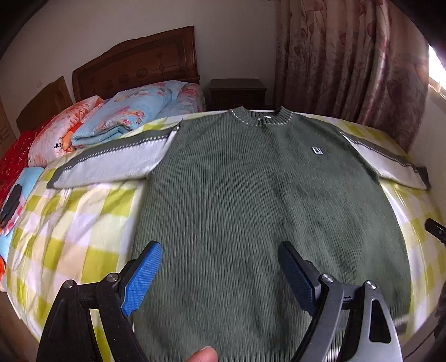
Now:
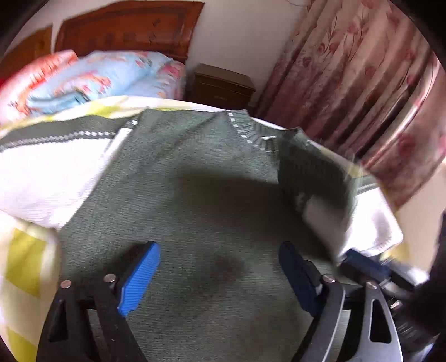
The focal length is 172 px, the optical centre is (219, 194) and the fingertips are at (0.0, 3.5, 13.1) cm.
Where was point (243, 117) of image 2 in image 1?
[241, 111]
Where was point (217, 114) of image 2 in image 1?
[224, 114]
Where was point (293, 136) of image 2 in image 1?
[279, 113]
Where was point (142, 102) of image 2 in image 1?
[177, 118]
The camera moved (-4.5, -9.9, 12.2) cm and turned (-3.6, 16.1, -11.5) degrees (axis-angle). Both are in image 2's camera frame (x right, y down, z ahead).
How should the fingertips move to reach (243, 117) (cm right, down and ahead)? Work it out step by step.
Match in image 1: (241, 111)
Lens distortion: too large to triangulate
Estimated depth ≈ 23.1 cm
Right of the camera ≈ 3.5 cm
Down from the camera ≈ -11.2 cm
From the fingertips = (right, down, depth) - fingertips = (3.5, -11.2, 23.1) - (0.0, 3.5, 13.1) = (3.5, -14.7, 10.0) cm
If I closed now, would that point be between the fingertips? no
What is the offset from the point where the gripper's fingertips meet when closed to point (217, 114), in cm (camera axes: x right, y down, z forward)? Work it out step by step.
Match in image 1: (224, 114)
Lens distortion: too large to triangulate
Estimated depth ≈ 21.8 cm
Right of the camera ≈ -0.3 cm
Down from the camera ≈ -11.0 cm
From the fingertips = (right, down, depth) - fingertips = (-0.3, -11.0, 21.8) - (0.0, 3.5, 13.1) = (-0.3, -14.5, 8.7) cm
If I closed now, would that point be between the fingertips? no
